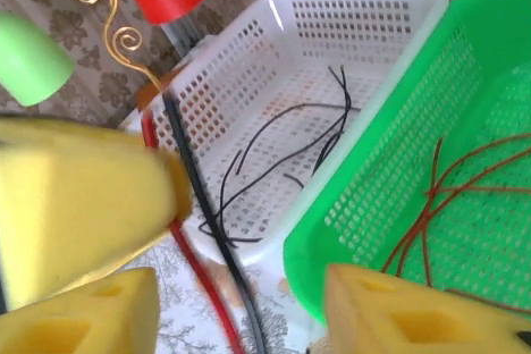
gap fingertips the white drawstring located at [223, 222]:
white drawstring not found
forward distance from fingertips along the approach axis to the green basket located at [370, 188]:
23.0 centimetres
